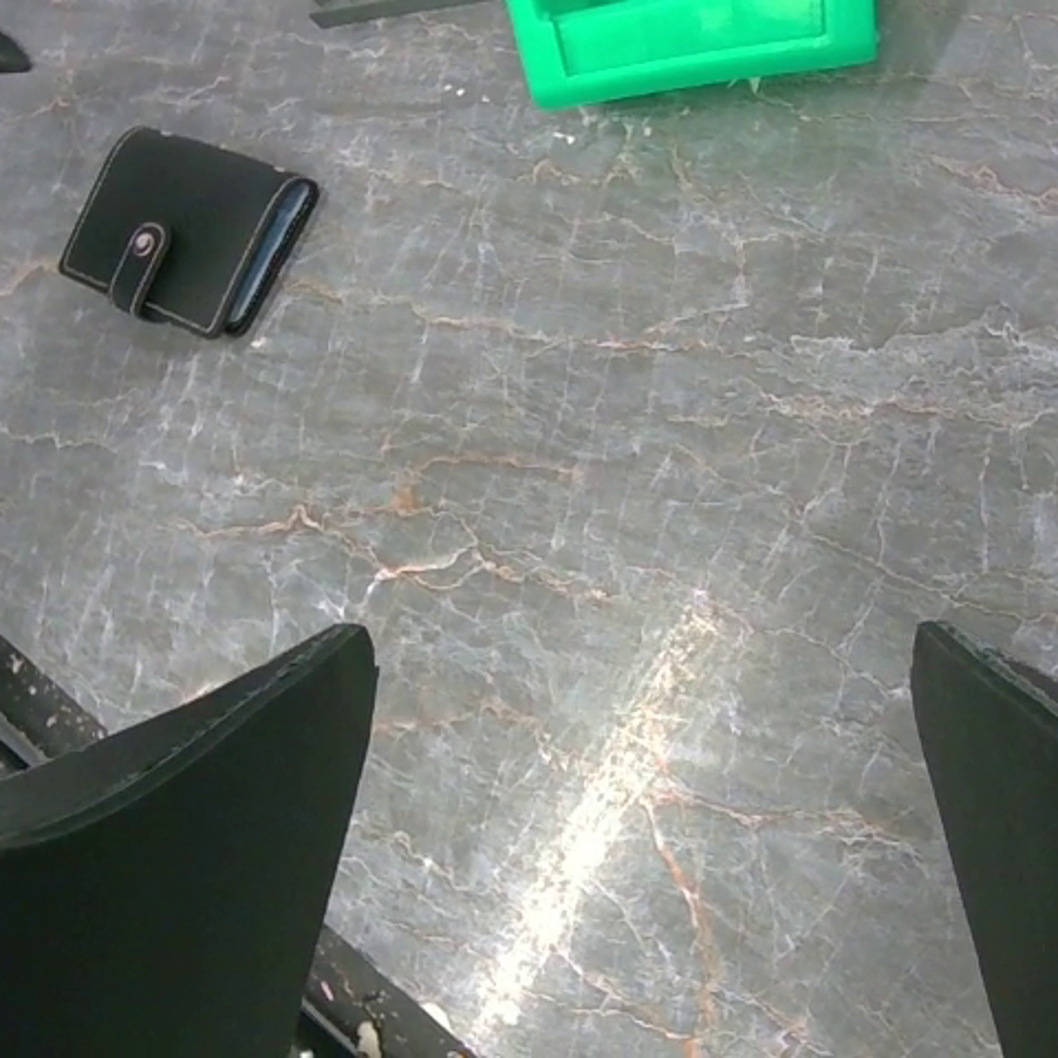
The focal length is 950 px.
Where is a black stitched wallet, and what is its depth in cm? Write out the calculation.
Location: (184, 236)
Edges: (151, 318), (223, 150)
Size in the image = sqrt((223 - 151)**2 + (318 - 150)**2) = 183 px
Real size ~ 7.8 cm
Depth = focal length * real size / size in the image = 950 * 7.8 / 183 = 40.5 cm
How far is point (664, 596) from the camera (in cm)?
30.7
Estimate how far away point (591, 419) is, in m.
0.331
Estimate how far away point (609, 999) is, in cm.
28.2
